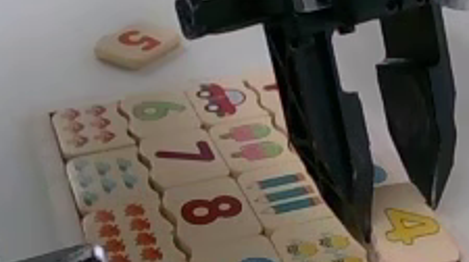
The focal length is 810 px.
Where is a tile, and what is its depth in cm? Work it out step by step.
Location: (413, 244)
Edge pixels: (373, 239), (438, 222)
Span in the image = √((438 − 373)² + (239 − 222)²) = 67 px
True span ≈ 2.4 cm
Distance from the camera = focal length × true span / span in the image = 810 × 2.4 / 67 = 29.0 cm
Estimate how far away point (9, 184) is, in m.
0.31
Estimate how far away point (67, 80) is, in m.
0.37
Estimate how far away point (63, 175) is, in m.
0.31
